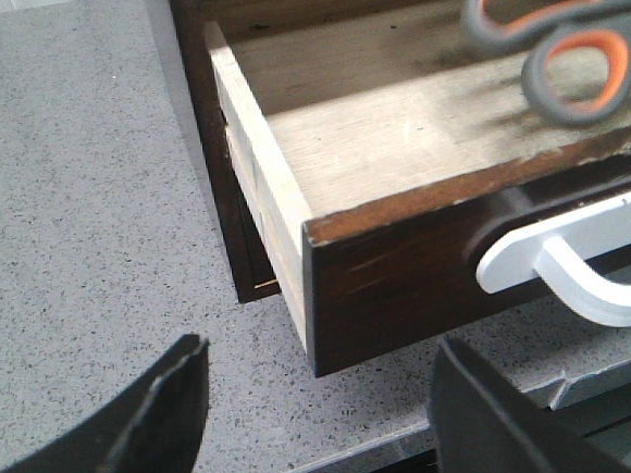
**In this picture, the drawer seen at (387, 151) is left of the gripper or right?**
Right.

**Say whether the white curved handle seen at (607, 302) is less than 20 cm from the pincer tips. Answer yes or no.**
Yes.

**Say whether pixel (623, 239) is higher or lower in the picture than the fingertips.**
Higher.

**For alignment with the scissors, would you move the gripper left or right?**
Right.

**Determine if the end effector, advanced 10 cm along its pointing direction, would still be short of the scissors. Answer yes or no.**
Yes.

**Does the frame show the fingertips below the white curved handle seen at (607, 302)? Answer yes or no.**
Yes.

